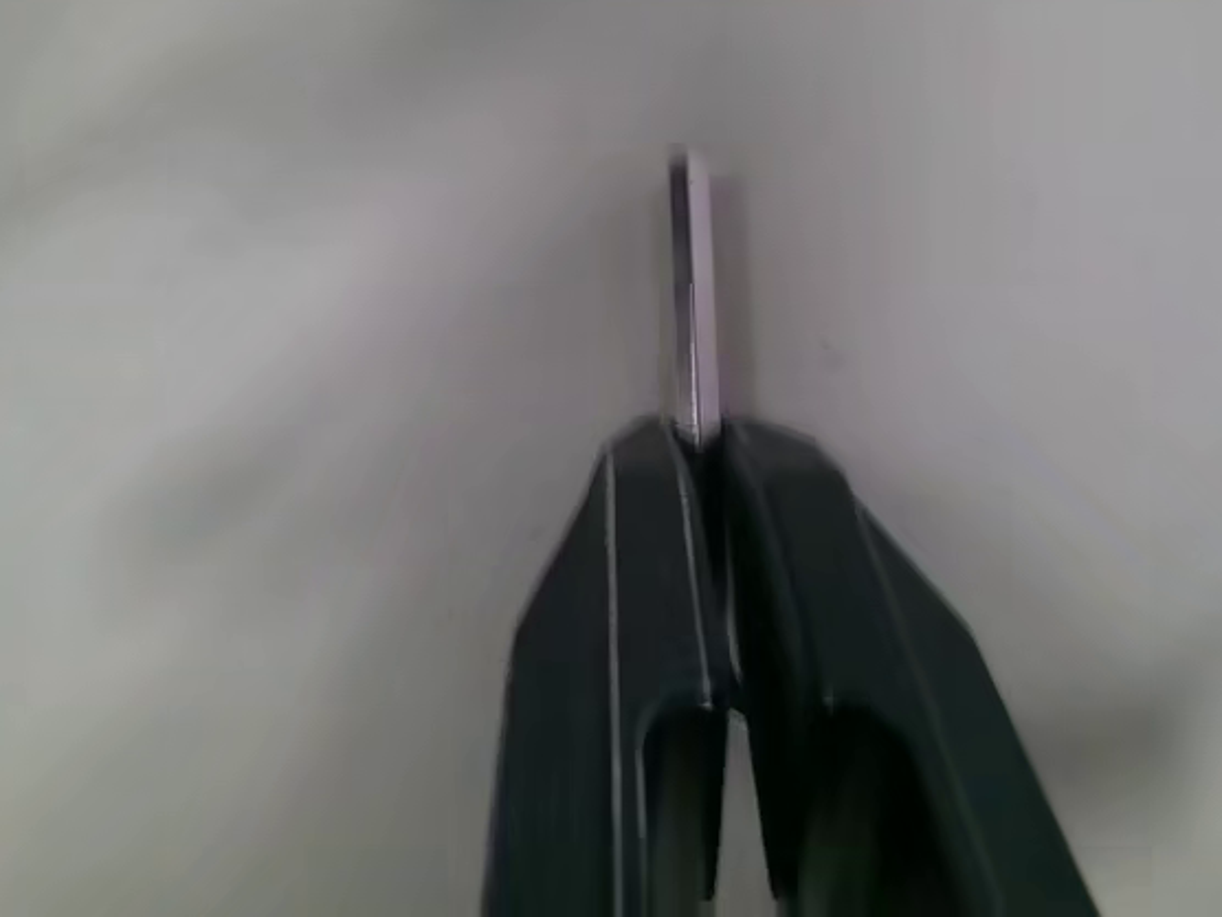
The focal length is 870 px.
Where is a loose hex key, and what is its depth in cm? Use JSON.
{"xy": [686, 302], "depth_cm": 10.0}
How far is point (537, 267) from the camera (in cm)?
10.1
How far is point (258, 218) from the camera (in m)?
0.103
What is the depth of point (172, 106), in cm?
10.6
